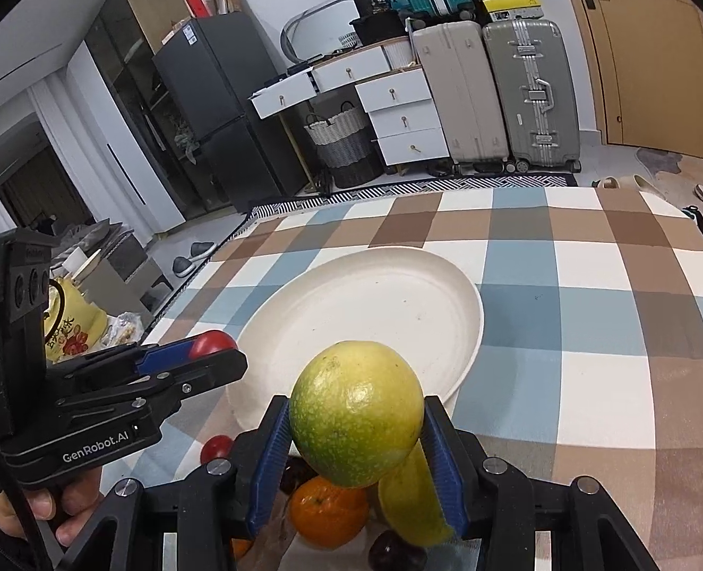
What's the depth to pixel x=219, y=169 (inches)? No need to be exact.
94 inches or so.
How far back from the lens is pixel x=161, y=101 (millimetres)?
Depth: 2211 millimetres.
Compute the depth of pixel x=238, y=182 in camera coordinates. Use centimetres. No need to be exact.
It's about 240 centimetres away.
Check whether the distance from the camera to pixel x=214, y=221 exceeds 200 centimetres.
yep
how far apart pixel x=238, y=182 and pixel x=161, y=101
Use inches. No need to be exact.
I get 47 inches.
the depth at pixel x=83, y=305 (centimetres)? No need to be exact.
83 centimetres.
